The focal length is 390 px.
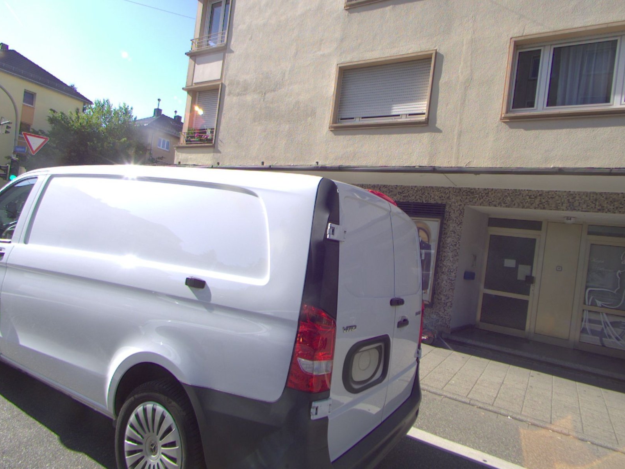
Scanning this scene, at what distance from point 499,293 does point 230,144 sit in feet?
25.1

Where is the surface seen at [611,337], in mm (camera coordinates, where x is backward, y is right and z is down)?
(-6983, 5564, 1833)

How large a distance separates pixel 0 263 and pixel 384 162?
675cm

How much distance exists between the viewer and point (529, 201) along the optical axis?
669 cm

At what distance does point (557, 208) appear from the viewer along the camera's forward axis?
6449 millimetres

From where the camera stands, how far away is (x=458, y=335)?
7.35 m

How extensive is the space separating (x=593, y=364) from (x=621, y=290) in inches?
67.8

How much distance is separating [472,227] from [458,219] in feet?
1.87

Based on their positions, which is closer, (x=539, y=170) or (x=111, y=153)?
(x=539, y=170)

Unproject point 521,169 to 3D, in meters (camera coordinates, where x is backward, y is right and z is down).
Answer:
(-6.84, 3.75, -1.12)

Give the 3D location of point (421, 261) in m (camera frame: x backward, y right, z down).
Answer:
(-2.74, 0.79, 0.19)

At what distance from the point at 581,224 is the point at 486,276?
78.0 inches

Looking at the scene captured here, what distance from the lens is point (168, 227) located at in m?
2.31

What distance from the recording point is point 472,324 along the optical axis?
8.10 meters

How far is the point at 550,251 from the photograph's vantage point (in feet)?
24.9

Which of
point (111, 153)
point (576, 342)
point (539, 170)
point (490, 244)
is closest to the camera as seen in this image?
point (539, 170)

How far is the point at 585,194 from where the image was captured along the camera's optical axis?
6282 mm

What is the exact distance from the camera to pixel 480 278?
8.15m

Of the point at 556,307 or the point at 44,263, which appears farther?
the point at 556,307

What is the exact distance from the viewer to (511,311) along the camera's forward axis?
7841 millimetres

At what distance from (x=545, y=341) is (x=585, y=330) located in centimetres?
71

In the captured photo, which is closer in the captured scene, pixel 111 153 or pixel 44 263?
pixel 44 263

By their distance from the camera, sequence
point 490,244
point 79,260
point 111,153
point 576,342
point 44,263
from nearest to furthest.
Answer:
1. point 79,260
2. point 44,263
3. point 576,342
4. point 490,244
5. point 111,153
